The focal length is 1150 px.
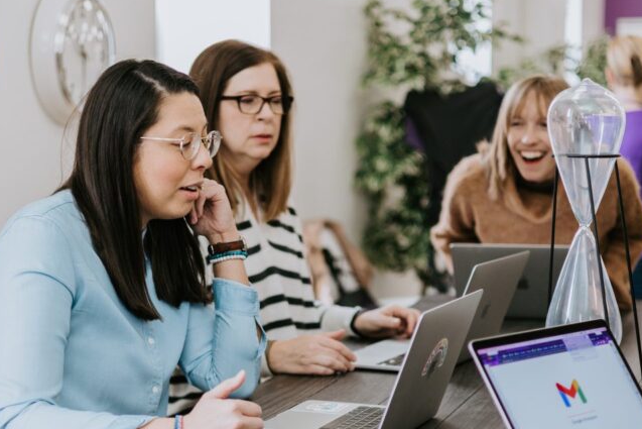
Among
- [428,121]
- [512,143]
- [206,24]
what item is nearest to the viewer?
[512,143]

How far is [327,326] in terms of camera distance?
9.01ft

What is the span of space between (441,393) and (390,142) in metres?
3.62

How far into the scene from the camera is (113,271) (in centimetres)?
182

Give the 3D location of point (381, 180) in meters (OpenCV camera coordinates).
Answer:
(0.28, -0.16, 5.39)

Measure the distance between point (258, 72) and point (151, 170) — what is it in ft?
2.63

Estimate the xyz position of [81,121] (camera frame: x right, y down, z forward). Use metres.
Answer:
(-0.39, -0.15, 1.87)

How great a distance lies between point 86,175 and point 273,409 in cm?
50

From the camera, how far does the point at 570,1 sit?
34.3 feet

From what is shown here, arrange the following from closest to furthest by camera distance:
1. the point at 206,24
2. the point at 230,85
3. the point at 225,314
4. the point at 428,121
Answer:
the point at 225,314 → the point at 230,85 → the point at 206,24 → the point at 428,121

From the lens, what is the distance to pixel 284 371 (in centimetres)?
228

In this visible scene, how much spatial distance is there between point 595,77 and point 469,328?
613 centimetres

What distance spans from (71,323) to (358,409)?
51 centimetres

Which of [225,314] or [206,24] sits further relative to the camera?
[206,24]

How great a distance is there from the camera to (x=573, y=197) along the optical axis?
7.12 ft

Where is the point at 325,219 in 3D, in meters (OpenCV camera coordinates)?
(0.02, 0.02, 4.94)

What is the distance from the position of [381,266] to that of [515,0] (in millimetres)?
3864

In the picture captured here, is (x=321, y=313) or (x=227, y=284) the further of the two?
(x=321, y=313)

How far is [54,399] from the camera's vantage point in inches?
65.3

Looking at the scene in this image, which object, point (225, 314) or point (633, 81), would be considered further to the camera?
point (633, 81)

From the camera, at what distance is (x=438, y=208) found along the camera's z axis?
5376mm

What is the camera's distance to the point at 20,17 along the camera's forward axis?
299 centimetres

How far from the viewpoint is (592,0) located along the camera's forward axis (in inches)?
442
